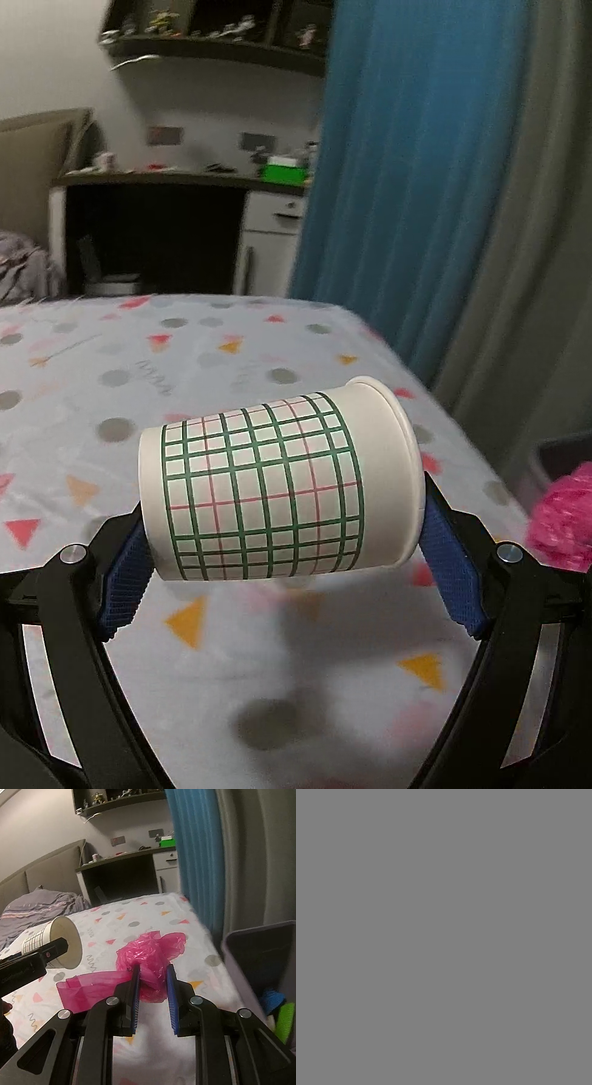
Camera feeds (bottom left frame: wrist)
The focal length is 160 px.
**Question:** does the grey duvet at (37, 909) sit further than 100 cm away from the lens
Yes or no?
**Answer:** Yes.

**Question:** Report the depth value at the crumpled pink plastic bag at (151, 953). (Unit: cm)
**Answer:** 12.3 cm.

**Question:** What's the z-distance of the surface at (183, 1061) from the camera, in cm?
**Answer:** 14.3 cm.

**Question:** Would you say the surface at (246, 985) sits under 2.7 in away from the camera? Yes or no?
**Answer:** No.

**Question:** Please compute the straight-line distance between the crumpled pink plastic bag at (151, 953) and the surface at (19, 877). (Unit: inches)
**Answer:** 95.7 in.

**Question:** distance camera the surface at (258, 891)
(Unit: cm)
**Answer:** 34.3 cm.

